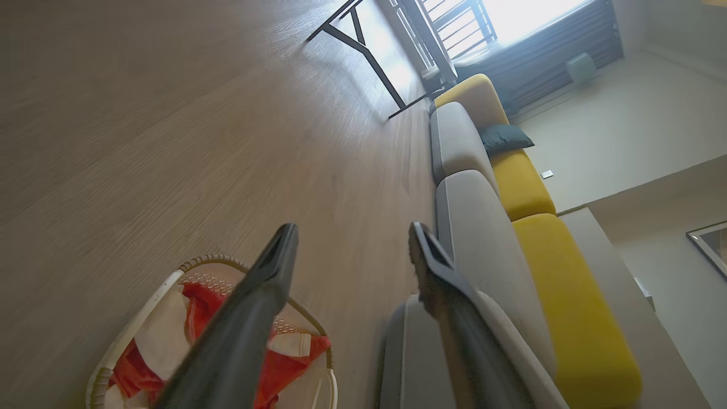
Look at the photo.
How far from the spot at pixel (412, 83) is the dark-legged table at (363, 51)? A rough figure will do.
1.4 m
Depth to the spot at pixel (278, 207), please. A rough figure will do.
0.7 m
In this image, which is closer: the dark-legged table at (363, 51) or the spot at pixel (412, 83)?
the dark-legged table at (363, 51)
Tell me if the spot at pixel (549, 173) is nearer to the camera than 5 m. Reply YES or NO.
YES
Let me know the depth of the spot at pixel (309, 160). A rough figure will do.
0.9 m
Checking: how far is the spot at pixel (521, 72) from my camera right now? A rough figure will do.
3.2 m
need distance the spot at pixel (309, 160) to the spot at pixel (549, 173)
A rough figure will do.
2.5 m
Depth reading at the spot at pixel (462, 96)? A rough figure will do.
2.7 m
